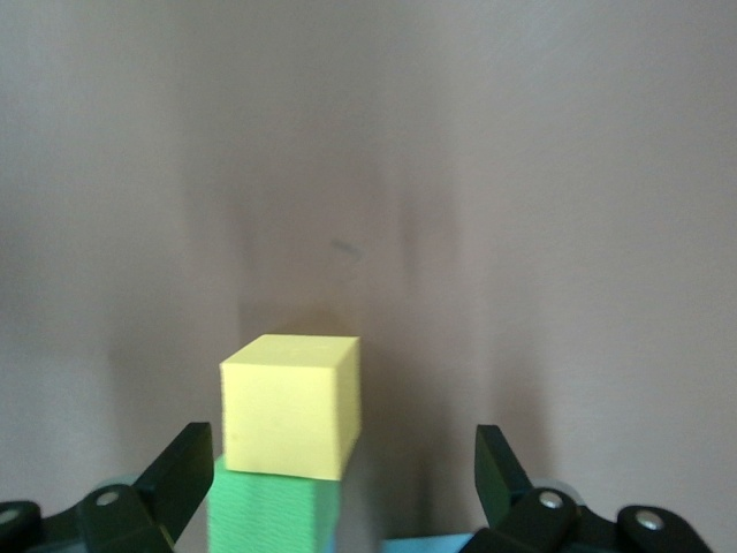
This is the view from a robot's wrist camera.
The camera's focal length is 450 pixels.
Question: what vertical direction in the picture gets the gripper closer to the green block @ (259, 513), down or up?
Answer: down

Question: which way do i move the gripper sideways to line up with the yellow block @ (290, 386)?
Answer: left

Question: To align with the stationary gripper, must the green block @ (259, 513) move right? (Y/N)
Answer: Y

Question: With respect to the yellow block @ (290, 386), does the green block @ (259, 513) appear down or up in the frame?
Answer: down

